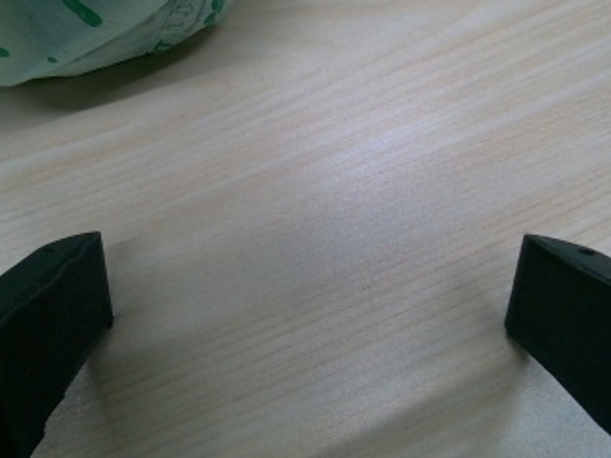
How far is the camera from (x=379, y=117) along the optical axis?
0.416 feet

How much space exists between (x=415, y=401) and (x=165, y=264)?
0.218ft

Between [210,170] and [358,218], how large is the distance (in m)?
0.042

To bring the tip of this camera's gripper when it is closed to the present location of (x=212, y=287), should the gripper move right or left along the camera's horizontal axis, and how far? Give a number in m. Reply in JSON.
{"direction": "left", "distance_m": 0.023}

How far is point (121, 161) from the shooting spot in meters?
0.113

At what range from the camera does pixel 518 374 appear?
9.7 cm

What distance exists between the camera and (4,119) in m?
0.116

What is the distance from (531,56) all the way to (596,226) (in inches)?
2.46

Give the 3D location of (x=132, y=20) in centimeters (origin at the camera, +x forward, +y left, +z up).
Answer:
(9.5, 4.2, 5.0)

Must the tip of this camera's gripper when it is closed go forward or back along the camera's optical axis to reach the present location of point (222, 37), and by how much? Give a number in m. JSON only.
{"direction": "forward", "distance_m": 0.024}

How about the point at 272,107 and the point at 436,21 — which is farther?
the point at 436,21

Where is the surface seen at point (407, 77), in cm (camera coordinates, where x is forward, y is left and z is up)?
(13.5, -3.2, 4.8)

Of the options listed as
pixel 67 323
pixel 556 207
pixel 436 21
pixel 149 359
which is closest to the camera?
pixel 67 323

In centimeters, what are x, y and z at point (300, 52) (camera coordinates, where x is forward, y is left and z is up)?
(13.6, 0.2, 5.8)

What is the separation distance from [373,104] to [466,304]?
6.5 centimetres

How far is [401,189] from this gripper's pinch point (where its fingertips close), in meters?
0.031

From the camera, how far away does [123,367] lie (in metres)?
0.090

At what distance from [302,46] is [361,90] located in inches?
1.03

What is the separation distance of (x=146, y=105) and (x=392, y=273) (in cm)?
8.7

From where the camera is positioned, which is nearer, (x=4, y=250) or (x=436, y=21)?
(x=4, y=250)

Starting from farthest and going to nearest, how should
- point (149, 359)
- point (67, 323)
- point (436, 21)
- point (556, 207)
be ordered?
point (436, 21)
point (556, 207)
point (149, 359)
point (67, 323)

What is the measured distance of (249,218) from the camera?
0.108 meters

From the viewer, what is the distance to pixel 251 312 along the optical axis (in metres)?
0.098

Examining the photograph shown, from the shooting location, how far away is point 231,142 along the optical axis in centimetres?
11.9

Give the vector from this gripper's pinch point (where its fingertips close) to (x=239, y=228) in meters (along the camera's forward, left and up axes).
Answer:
(-0.006, 0.018, 0.007)

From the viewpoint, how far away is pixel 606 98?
13.6 centimetres

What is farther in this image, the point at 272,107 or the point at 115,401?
the point at 272,107
